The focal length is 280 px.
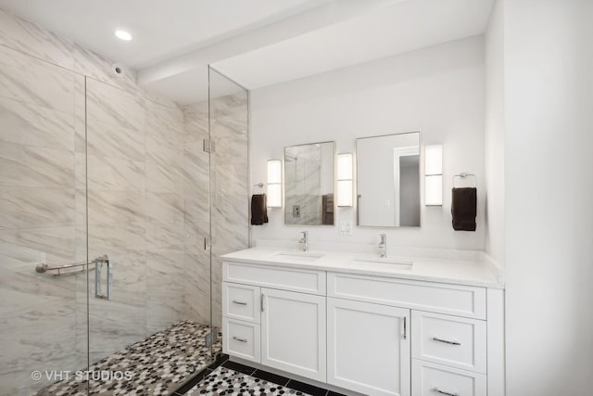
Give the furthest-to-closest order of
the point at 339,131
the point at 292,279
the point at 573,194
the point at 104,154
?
the point at 339,131, the point at 292,279, the point at 104,154, the point at 573,194

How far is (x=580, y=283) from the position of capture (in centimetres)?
133

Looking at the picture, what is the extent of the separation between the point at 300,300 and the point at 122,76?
6.64 feet

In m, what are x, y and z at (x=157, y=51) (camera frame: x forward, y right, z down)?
(2.27, -1.14, -1.20)

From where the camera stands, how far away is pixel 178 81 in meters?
2.36

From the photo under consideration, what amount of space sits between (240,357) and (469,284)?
5.73 ft

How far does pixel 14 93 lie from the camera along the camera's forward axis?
1.33m

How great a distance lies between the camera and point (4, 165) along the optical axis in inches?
51.5

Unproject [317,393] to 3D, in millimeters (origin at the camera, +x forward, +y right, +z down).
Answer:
(1899, 143, 1338)

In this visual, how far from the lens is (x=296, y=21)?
190 centimetres

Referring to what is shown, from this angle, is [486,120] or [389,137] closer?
[486,120]

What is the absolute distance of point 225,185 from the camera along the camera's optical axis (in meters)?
2.45

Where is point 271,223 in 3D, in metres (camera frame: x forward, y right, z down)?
(2.71, -0.25, 0.25)

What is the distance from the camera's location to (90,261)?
1.56 meters

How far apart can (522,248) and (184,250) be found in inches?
84.5

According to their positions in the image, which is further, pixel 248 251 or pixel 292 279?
pixel 248 251

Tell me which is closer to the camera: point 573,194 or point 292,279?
point 573,194

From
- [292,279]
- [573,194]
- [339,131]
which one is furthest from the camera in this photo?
[339,131]

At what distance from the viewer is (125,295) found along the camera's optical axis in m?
1.73

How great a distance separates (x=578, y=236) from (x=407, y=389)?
1221mm

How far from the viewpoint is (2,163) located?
4.28 feet

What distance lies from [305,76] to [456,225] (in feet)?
5.77

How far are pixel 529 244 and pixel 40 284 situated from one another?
98.0 inches
